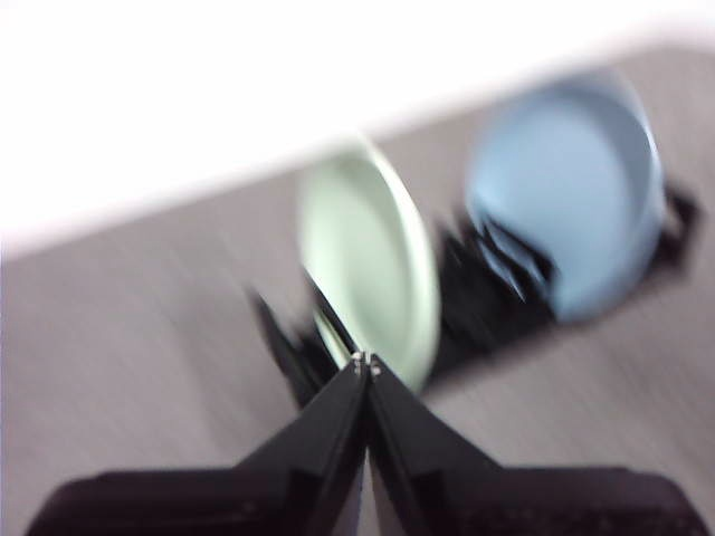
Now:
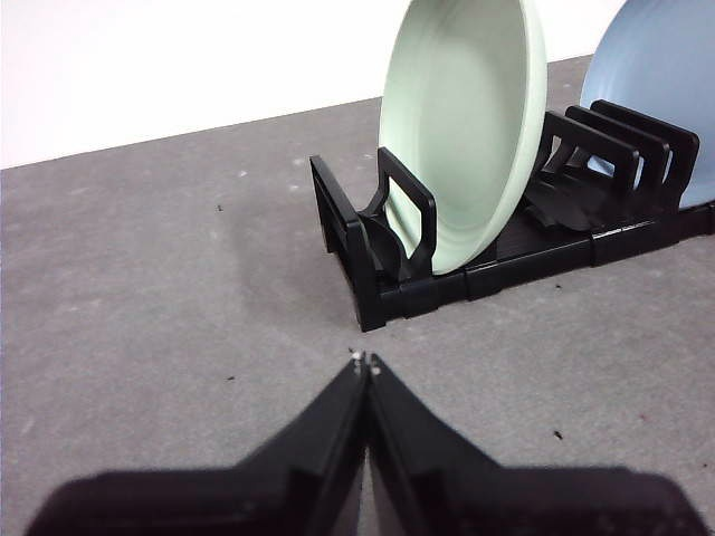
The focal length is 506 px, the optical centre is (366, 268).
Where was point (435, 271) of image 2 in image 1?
hidden
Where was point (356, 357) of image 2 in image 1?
on the gripper
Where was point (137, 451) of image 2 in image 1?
out of view
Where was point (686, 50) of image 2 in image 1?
[545, 167]
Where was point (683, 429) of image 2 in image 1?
hidden
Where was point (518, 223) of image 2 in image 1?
hidden
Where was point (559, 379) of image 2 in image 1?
hidden
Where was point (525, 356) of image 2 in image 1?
hidden
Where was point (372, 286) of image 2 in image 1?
hidden
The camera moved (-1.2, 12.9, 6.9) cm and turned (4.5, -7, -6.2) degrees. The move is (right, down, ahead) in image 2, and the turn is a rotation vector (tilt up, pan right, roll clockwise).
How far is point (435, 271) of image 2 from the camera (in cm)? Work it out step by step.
Same point in image 1: hidden, so can't triangulate
Estimated depth ≈ 32.6 cm
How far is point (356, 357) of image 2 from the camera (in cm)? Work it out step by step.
Same point in image 1: it moves with the camera, so can't triangulate
Estimated depth ≈ 13.0 cm
